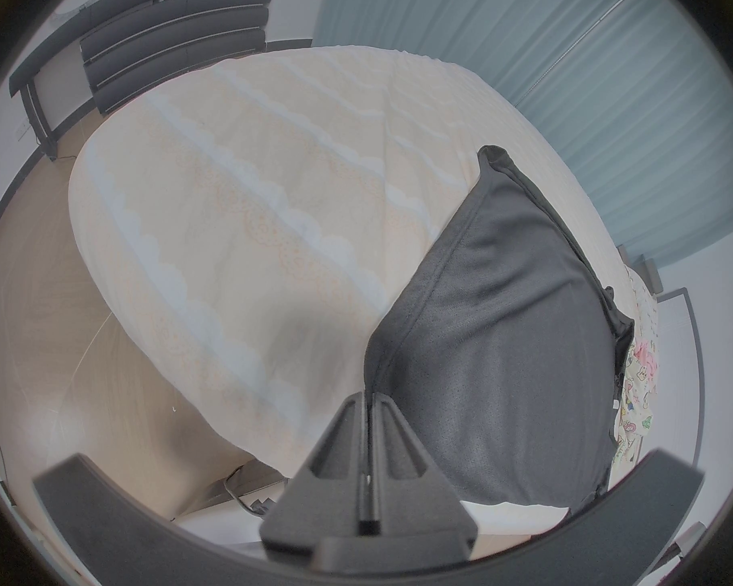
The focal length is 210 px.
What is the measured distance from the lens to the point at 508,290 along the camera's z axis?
0.149m

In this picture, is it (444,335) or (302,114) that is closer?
(444,335)

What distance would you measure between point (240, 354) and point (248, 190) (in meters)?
0.097

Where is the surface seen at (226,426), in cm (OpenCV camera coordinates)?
(-7.5, 7.2, 8.8)

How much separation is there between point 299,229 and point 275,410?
0.325ft

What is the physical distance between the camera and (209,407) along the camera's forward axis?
8.5 centimetres

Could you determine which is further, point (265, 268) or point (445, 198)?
point (445, 198)

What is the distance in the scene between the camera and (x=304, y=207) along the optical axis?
0.402 ft

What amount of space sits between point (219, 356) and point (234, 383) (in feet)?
0.048

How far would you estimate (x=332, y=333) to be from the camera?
10.7cm

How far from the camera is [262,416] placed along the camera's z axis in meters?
0.089

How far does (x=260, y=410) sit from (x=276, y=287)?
2.48 inches

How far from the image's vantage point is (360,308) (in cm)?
11.7

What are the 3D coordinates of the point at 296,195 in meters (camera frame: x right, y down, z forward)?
(-0.045, -0.063, 0.123)

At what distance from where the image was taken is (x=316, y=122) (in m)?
0.152

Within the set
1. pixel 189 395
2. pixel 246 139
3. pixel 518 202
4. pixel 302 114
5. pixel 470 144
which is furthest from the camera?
pixel 470 144

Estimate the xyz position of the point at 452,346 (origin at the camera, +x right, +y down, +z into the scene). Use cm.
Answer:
(5.2, 3.2, 11.9)

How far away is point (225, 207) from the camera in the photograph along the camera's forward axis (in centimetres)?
10.4

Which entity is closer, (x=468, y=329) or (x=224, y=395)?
(x=224, y=395)

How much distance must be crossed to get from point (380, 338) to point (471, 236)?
0.110 metres

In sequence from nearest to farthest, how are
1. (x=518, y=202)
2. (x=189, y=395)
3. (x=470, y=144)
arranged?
(x=189, y=395) < (x=518, y=202) < (x=470, y=144)

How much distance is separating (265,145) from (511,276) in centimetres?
22.1

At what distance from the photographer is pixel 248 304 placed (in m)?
0.097
